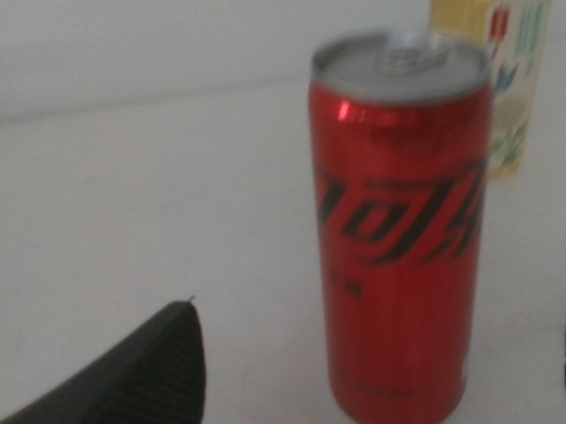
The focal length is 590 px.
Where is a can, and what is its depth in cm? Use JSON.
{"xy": [399, 82], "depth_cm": 16.0}
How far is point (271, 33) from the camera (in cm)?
52.6
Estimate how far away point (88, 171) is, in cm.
40.5
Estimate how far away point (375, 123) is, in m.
0.154
